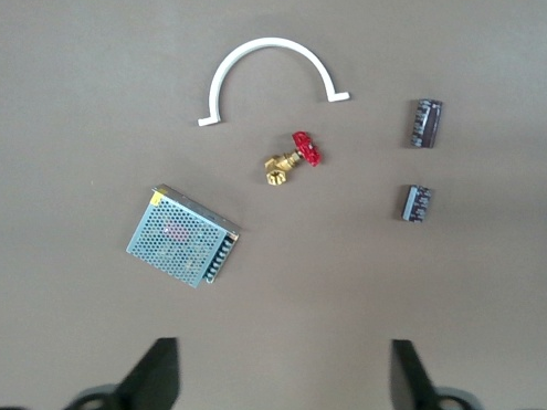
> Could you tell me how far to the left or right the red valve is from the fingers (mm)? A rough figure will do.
3 mm right
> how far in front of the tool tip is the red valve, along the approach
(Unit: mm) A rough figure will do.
394 mm
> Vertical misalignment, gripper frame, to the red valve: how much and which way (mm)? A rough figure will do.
101 mm up
